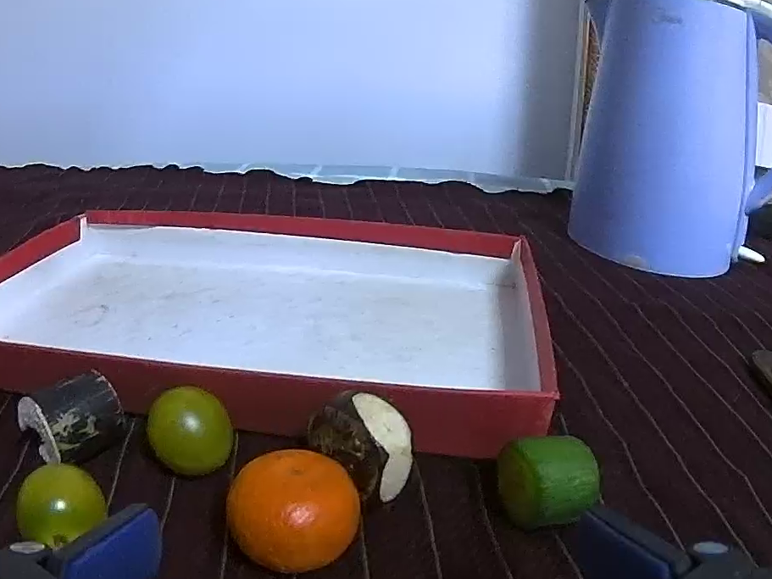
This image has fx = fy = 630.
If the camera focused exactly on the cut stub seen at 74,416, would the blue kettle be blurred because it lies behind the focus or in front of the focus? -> behind the focus
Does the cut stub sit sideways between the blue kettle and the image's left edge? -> yes
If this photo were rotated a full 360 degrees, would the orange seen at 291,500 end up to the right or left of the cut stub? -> right
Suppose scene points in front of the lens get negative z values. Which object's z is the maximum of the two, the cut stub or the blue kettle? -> the cut stub
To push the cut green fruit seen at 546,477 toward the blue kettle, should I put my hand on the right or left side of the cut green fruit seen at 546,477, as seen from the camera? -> left
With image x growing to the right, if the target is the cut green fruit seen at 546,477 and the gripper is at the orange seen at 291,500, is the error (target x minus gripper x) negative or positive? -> positive
